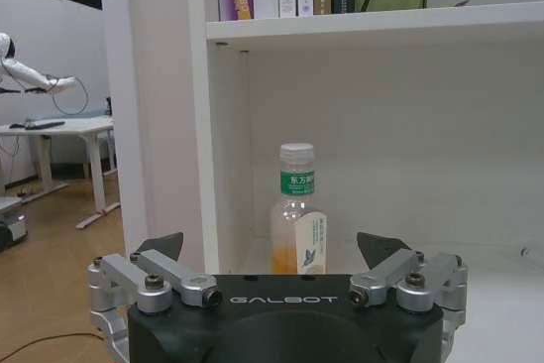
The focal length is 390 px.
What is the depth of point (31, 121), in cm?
353.0
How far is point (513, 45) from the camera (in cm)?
57.9
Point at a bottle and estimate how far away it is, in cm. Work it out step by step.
Pixel: (299, 225)
Endpoints: (272, 208), (316, 208)
Size in pixels = 316 − 272 = 44 px
True size ≈ 5.2 cm
Distance = focal length × true size ÷ size in pixels = 390 × 5.2 ÷ 44 = 46.1 cm
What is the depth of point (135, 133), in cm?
71.8
